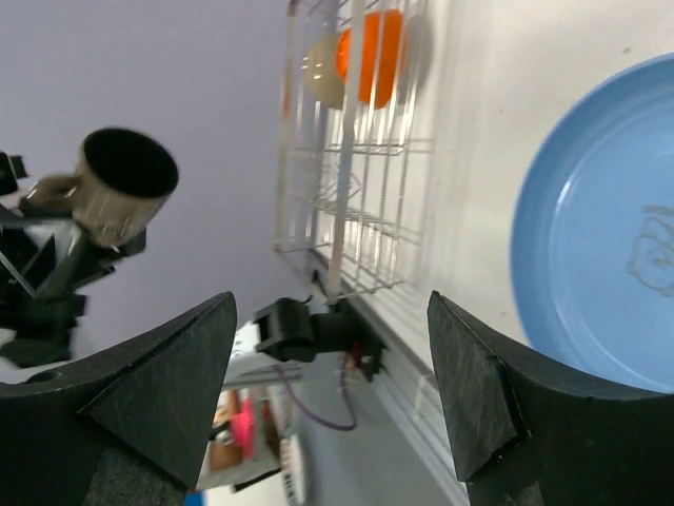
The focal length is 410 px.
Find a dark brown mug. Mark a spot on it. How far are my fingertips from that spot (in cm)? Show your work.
Where the fingertips would meet: at (330, 302), depth ≈ 14.9 cm
Dark brown mug: at (124, 178), depth ≈ 31.8 cm
Forward = object depth - fingertip depth = 31.8 - 14.9 = 16.9 cm
Right of the fingertips ≈ -16.5 cm
Down from the fingertips ≈ -7.4 cm
Distance = √(forward² + right² + down²) = √(16.9² + (-16.5)² + (-7.4)²) = 24.8 cm
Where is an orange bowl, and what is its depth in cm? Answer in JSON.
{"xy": [394, 34], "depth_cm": 46.1}
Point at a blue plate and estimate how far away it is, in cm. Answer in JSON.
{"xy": [593, 245], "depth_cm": 26.1}
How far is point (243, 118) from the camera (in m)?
0.793
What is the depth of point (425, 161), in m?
0.483
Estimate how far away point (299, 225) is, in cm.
88.9
